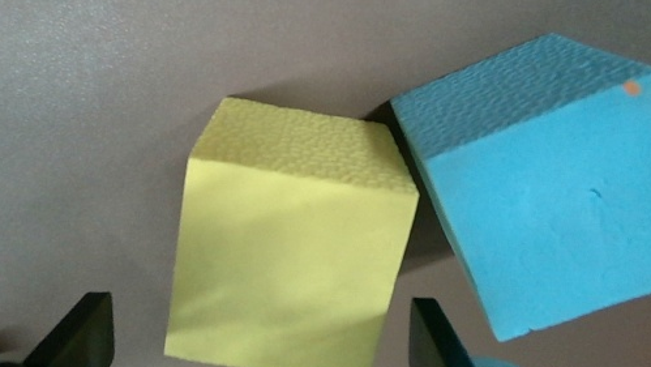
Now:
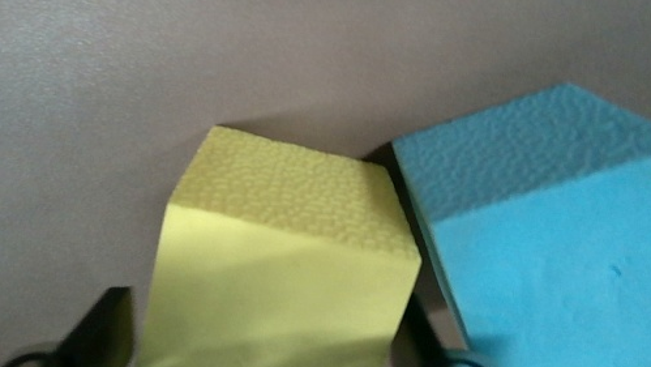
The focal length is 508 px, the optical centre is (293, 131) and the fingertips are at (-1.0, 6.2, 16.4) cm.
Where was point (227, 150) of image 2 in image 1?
[238, 116]
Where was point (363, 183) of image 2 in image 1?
[365, 137]
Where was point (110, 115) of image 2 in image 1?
[129, 94]
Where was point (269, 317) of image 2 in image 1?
[286, 256]
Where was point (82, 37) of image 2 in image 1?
[99, 23]
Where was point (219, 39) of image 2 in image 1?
[224, 16]
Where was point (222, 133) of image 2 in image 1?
[233, 103]
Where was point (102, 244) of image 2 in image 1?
[129, 216]
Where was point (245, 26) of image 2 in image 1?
[247, 2]
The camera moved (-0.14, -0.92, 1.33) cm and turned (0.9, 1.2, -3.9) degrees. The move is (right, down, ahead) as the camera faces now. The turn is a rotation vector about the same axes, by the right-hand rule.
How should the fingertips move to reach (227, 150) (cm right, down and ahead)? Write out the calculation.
Match in image 1: (238, 116)
Lens distortion: small
With the camera's turn undone = (238, 116) rotated by (-0.9, -1.2, 3.9) degrees = (228, 120)
Disparity in y = 120 − 150 = -30 px
Pixels from centre = 120 − 131 = -11 px
Depth = (focal length × move down − pixels from centre × move ahead) ÷ disparity = (508 × (-0.92) − (-11) × 1.33) ÷ (-30) = (-467.36 − (-14.63)) ÷ (-30) = -452.73 ÷ (-30) = 15.1 cm
Right of the camera = (x − centre x) × depth ÷ focal length = (227 − 293) × 15.1 ÷ 508 = -2.0 cm
Down from the camera = (y − centre y) × depth ÷ focal length = (150 − 131) × 15.1 ÷ 508 = 0.6 cm
Offset = (right, down, depth) − fingertips = (-2.0, 0.6, 15.1) − (-1.0, 6.2, 16.4) = (-1.0, -5.6, -1.3) cm
Between the fingers? no
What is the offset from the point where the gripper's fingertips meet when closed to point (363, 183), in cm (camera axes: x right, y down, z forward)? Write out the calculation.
Match in image 1: (365, 137)
Lens distortion: small
With the camera's turn undone = (365, 137) rotated by (-0.9, -1.2, 3.9) degrees = (353, 149)
Disparity in y = 149 − 183 = -34 px
Pixels from centre = 149 − 131 = 18 px
Depth = (focal length × move down − pixels from centre × move ahead) ÷ disparity = (508 × (-0.92) − 18 × 1.33) ÷ (-34) = (-467.36 − 23.94) ÷ (-34) = -491.3 ÷ (-34) = 14.5 cm
Right of the camera = (x − centre x) × depth ÷ focal length = (363 − 293) × 14.5 ÷ 508 = 2.0 cm
Down from the camera = (y − centre y) × depth ÷ focal length = (183 − 131) × 14.5 ÷ 508 = 1.5 cm
Offset = (right, down, depth) − fingertips = (2.0, 1.5, 14.5) − (-1.0, 6.2, 16.4) = (3.0, -4.7, -1.9) cm
Between the fingers? no
